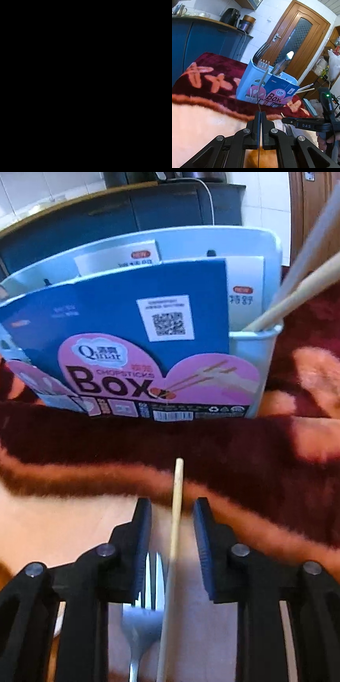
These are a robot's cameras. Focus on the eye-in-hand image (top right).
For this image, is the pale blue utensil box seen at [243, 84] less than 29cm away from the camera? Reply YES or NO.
YES
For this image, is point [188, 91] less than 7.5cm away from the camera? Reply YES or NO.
NO
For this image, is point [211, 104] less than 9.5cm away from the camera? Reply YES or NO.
NO
